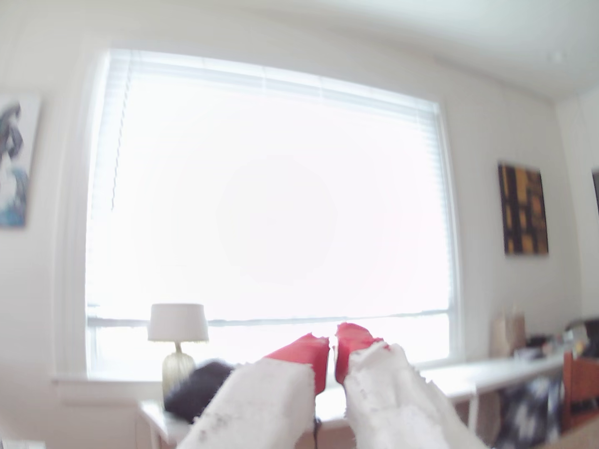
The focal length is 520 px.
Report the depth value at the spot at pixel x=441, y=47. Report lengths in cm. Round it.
179
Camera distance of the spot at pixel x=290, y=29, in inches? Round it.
61
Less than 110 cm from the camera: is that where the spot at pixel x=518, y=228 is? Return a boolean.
False
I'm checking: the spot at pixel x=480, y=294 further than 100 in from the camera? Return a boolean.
False
